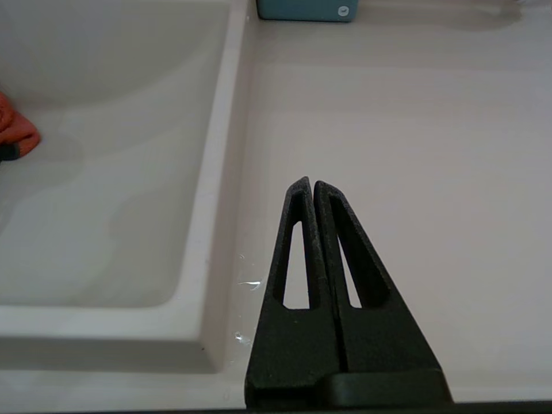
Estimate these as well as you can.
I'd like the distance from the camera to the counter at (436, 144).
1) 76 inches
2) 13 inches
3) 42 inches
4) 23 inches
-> 2) 13 inches
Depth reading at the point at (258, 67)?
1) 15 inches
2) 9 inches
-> 1) 15 inches
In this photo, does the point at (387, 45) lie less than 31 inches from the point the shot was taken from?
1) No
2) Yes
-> 2) Yes
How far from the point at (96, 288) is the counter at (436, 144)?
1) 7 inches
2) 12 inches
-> 2) 12 inches
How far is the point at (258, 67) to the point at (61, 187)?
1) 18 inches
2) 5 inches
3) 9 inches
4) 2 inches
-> 3) 9 inches
